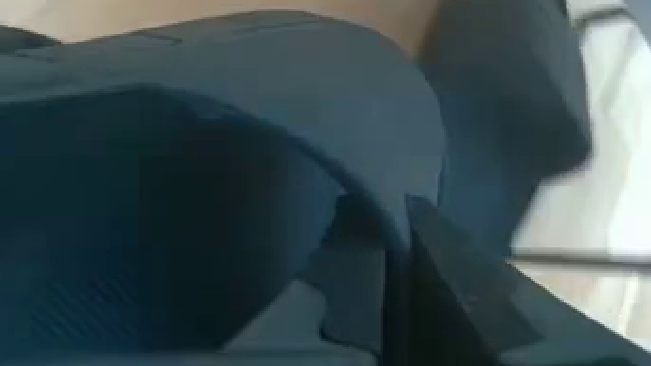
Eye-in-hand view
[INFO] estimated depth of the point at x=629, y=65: 47 cm
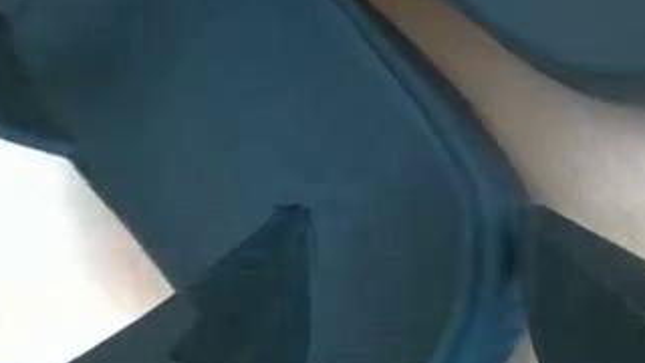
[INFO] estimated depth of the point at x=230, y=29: 18 cm
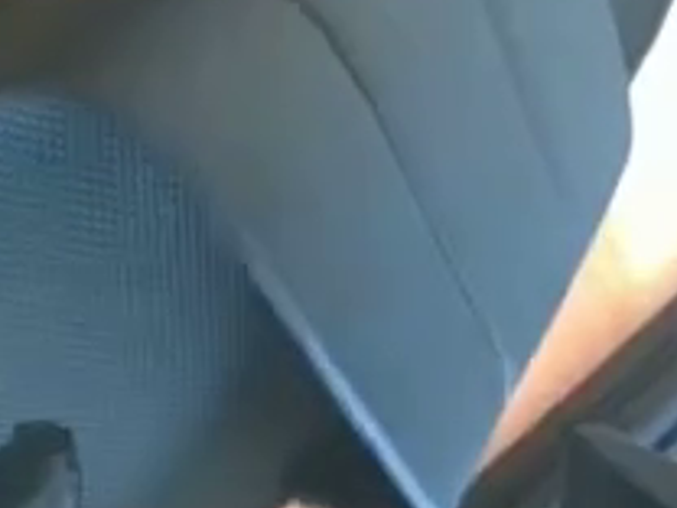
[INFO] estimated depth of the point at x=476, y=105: 15 cm
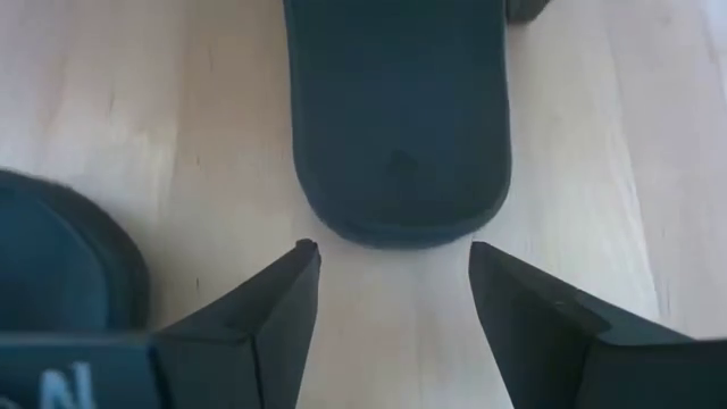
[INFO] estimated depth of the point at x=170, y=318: 13 cm
